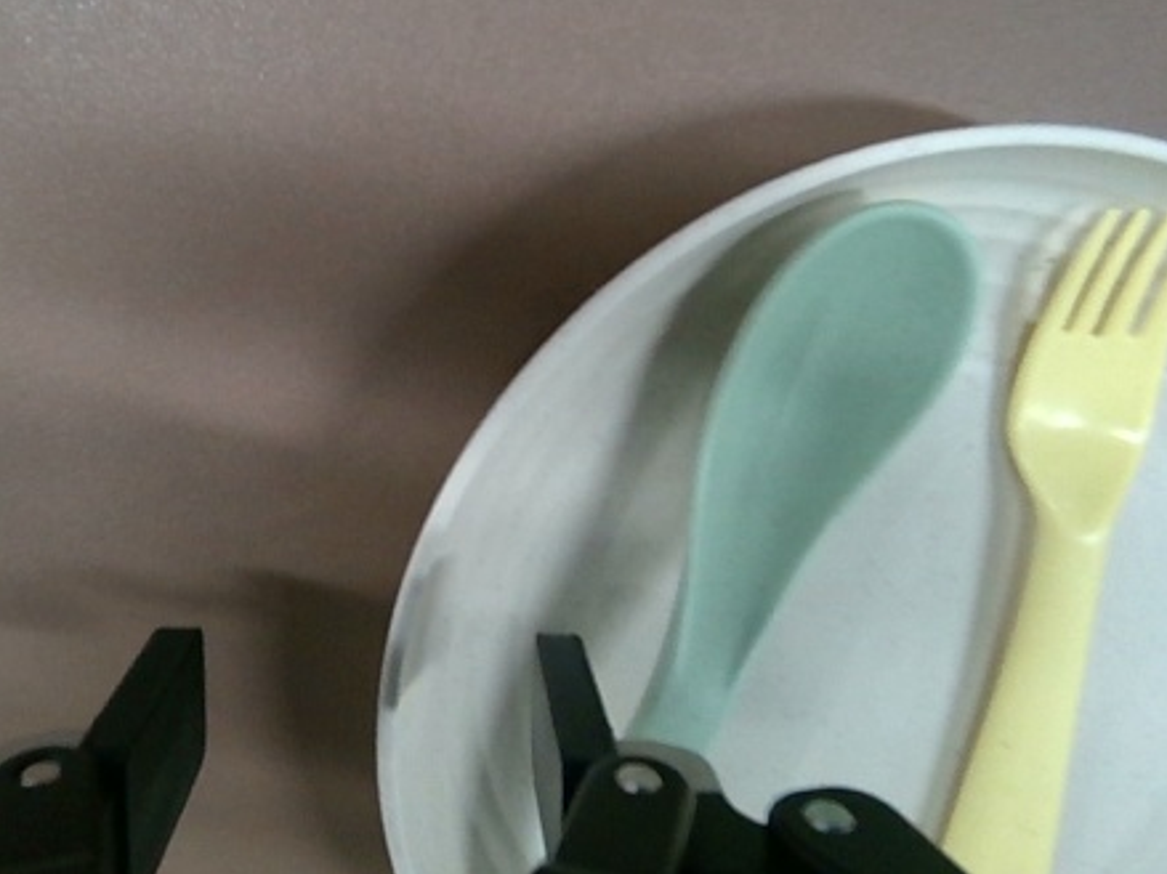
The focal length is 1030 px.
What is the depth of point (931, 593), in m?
0.198
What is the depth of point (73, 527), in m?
0.179
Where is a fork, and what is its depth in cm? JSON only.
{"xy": [1077, 535], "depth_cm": 18.9}
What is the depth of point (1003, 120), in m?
0.183
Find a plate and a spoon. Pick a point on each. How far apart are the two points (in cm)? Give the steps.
Plate: at (466, 551), depth ≈ 17.6 cm
Spoon: at (809, 407), depth ≈ 17.4 cm
Offset across the image ≈ 6.3 cm
Depth offset = 17.6 − 17.4 = 0.2 cm
Total distance = √(offset across the image² + depth offset²) = √(6.3² + 0.2²) = 6.3 cm
